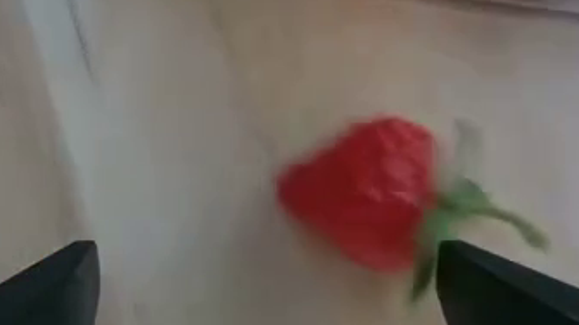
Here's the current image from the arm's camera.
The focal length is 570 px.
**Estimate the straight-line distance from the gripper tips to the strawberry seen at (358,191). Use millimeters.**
20

